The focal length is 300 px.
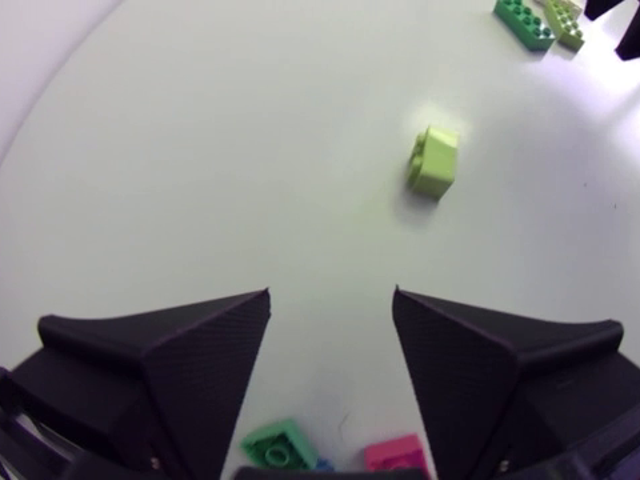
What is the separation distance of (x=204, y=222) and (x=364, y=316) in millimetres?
117

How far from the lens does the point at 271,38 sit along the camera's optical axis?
0.712ft

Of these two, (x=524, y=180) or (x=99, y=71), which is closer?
(x=524, y=180)

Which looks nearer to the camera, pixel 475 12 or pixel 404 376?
pixel 404 376

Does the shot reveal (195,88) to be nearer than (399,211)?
No

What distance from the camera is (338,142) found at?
190mm

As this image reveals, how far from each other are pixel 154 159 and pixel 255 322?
175 millimetres

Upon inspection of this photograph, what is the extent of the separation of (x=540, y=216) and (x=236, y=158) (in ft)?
0.696

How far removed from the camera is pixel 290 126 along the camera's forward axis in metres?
0.196

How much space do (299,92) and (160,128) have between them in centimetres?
11.7

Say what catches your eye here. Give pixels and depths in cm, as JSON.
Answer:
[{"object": "green brick", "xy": [279, 442], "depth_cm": 14.2}, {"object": "red brick", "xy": [392, 452], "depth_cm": 13.7}, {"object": "small lime brick", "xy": [434, 159], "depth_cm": 14.9}]

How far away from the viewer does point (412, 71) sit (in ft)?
0.640

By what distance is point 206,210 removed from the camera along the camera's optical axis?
191 mm

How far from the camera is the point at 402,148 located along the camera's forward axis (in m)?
0.184

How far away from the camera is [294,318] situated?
0.172m

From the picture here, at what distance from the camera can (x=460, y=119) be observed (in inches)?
7.23

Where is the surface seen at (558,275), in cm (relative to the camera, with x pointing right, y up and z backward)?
(15.8, -2.7, -15.5)

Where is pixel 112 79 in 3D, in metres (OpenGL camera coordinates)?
(-0.228, 0.168, -0.237)
